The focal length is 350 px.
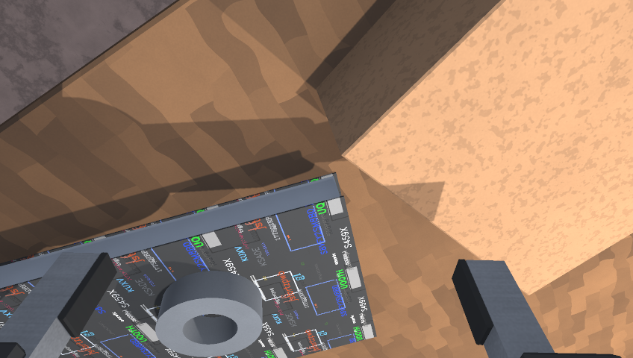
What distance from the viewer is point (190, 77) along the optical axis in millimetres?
163

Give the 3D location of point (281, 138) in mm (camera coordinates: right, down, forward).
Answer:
(-19, -22, 189)

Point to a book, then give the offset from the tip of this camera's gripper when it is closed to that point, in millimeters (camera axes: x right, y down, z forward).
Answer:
(234, 238), offset (-36, 6, 86)

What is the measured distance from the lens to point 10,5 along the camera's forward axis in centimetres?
84.3

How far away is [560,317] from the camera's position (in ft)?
1.16

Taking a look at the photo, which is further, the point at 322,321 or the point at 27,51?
the point at 27,51

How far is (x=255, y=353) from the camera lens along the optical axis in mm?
267

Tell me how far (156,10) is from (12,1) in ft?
1.07

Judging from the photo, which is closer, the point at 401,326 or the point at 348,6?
the point at 348,6

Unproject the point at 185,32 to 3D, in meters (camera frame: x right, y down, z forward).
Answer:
(-0.057, -0.064, 0.152)

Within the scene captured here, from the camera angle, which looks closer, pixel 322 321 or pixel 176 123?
pixel 176 123

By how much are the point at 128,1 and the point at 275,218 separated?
941 mm

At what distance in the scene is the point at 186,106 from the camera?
171 mm

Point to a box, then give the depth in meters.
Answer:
(498,124), 0.125 meters

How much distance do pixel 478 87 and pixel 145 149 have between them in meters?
0.16

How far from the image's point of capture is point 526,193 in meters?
0.15

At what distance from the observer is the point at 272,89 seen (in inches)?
6.80

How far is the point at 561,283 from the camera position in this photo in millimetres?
316

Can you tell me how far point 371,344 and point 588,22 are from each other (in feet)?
1.00
